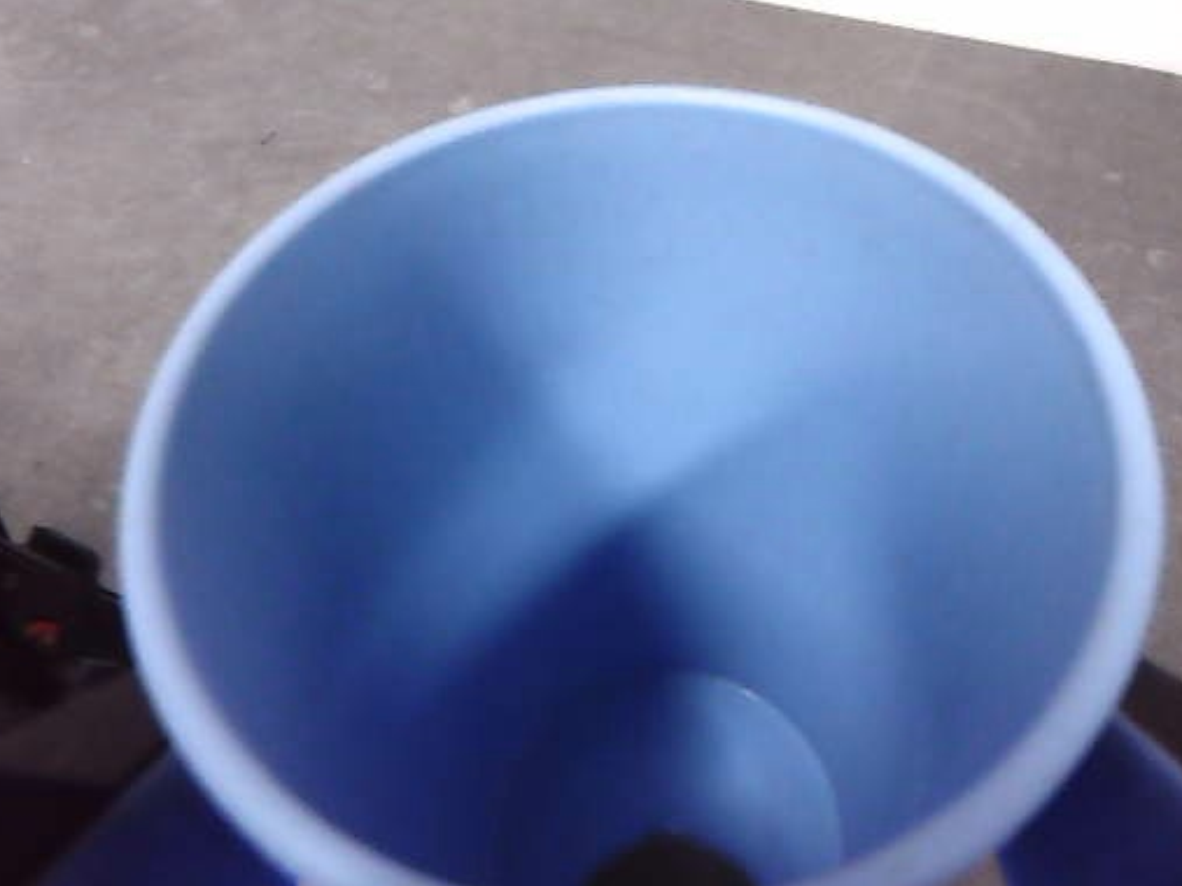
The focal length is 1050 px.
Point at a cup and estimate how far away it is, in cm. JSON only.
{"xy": [646, 460], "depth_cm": 13.0}
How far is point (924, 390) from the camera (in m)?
0.10
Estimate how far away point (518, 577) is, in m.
0.13
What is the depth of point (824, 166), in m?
0.10
